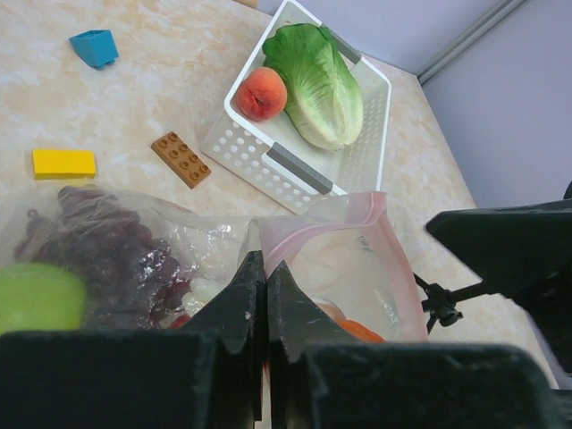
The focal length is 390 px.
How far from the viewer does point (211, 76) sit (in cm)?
51.4

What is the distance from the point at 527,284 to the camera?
19.3 centimetres

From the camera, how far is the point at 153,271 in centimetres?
28.5

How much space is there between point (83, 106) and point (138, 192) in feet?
0.354

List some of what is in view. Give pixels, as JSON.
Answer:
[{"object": "clear zip-top bag", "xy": [174, 241]}]

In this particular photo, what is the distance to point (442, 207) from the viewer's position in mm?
716

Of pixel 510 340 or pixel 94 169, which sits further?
pixel 510 340

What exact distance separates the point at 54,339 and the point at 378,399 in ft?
0.092

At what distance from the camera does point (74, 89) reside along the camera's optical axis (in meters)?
0.386

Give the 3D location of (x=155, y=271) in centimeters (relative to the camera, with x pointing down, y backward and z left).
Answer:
(4.3, -28.6, 9.8)

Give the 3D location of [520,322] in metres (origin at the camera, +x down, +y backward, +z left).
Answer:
(0.188, -0.692, -0.408)

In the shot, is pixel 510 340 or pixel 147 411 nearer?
pixel 147 411

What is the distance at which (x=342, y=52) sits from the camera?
60.0 cm

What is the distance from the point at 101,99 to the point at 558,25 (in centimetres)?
82.0

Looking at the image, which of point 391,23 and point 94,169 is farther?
point 391,23

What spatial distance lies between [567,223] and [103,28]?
1.602ft

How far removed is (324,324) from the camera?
0.084 meters

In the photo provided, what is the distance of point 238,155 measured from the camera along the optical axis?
1.405 feet
